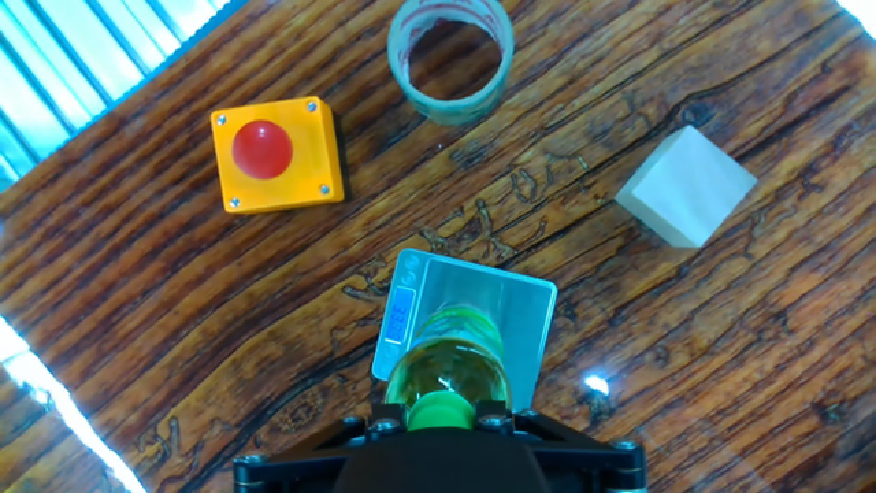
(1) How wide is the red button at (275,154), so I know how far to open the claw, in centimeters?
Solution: 3.8 cm
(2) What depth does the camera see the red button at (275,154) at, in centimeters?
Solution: 41.2 cm
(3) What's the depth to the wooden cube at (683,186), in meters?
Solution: 0.414 m
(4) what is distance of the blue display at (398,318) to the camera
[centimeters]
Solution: 48.0 cm
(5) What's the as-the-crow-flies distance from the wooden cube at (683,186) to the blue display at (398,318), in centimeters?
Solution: 22.7 cm
